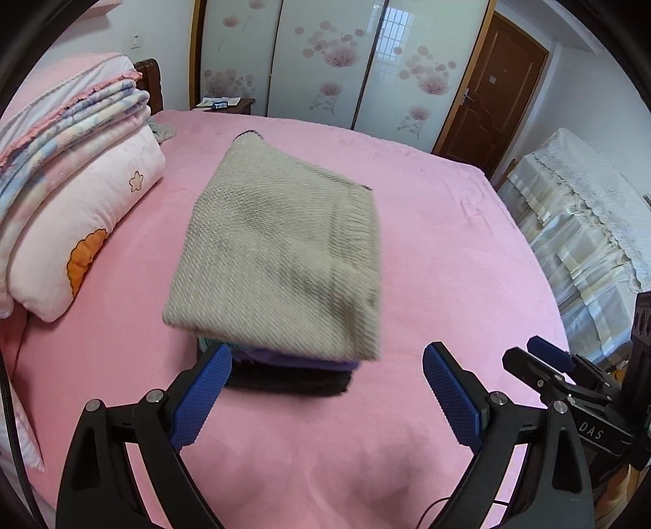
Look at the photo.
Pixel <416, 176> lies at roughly 94.1 cm from the camera.
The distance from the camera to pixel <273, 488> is 27.5 cm.
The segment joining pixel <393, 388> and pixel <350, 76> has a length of 188.7 cm.
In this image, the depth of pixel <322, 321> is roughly 24.5 cm.
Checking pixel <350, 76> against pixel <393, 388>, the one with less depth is pixel <393, 388>.
